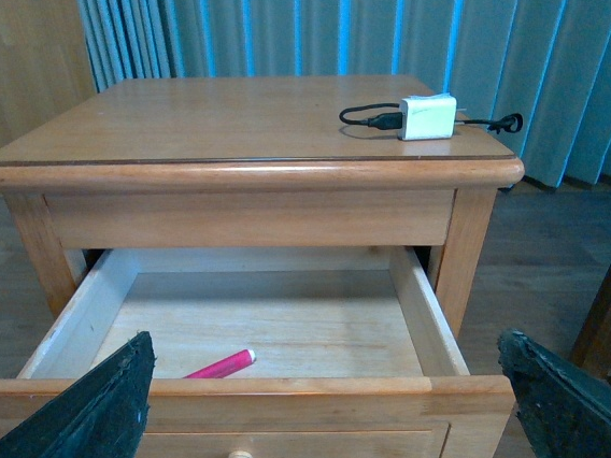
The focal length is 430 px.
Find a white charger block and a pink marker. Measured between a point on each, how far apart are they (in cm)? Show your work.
White charger block: at (428, 115), depth ≈ 40.2 cm
Pink marker: at (227, 366), depth ≈ 42.0 cm
Gap in the image plane ≈ 30.8 cm
Depth gap = 42.0 - 40.2 = 1.8 cm
Straight-line distance = √(gap in the image plane² + depth gap²) = √(30.8² + 1.8²) = 30.9 cm
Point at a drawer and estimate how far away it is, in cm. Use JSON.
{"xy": [358, 402], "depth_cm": 28.0}
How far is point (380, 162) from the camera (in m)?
0.373
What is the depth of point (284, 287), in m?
0.541
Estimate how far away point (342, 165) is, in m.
0.372
